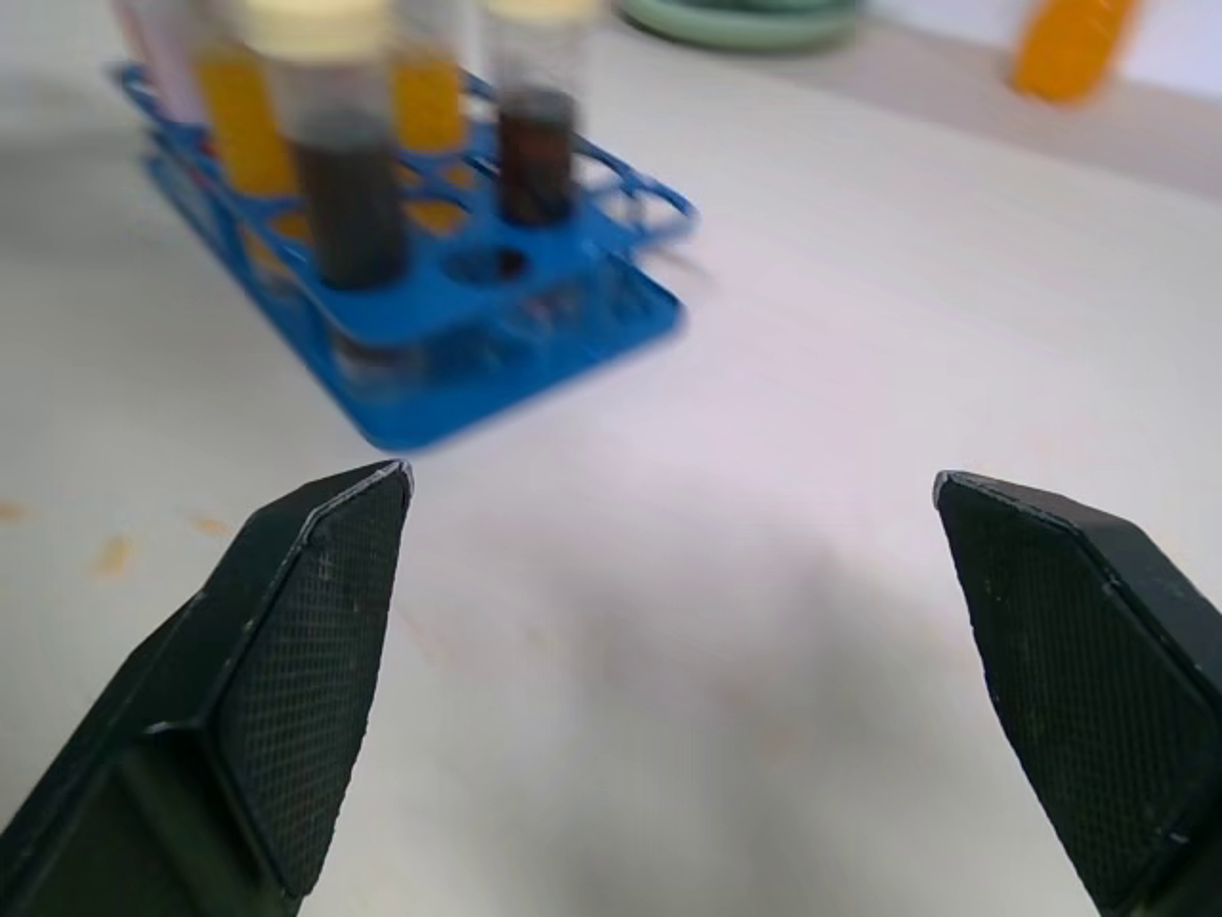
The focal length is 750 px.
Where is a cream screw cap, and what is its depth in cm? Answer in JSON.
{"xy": [281, 29], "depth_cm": 16.4}
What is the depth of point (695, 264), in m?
0.311
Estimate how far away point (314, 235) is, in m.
0.204
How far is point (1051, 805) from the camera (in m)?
0.075
